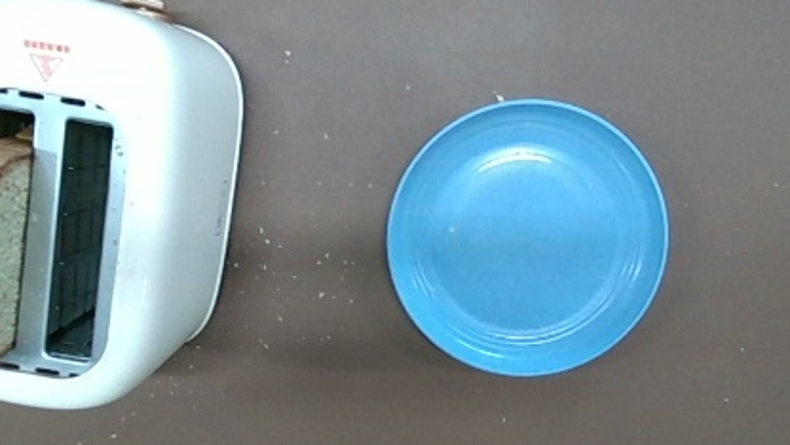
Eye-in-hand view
From the look of it, the toaster is 37.2 cm from the camera.
The distance from the camera to the blue plate is 53.7 cm.
The real-world width of the blue plate is close to 19.6 cm.
